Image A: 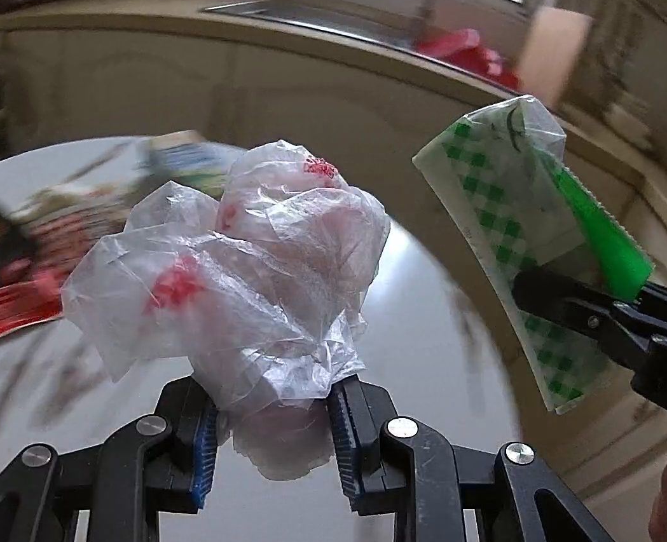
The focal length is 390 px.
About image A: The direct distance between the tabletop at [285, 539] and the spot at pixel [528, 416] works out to 90 cm.
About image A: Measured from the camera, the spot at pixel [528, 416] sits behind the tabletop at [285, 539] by 70 cm.
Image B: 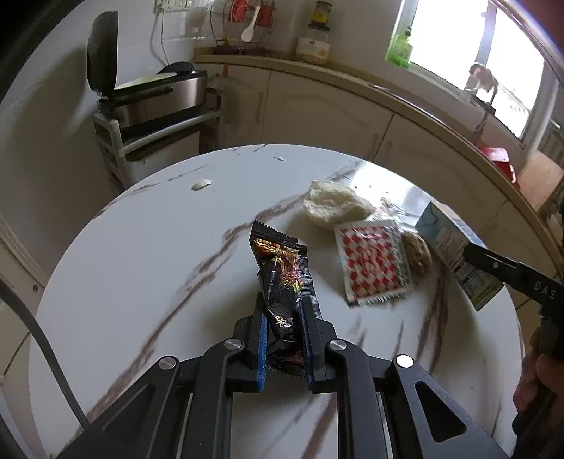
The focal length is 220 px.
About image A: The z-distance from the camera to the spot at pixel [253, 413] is 9 cm.
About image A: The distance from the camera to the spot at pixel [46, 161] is 42 cm.
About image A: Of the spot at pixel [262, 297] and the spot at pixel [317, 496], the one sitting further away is the spot at pixel [317, 496].
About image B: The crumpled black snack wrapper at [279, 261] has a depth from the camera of 13 cm.
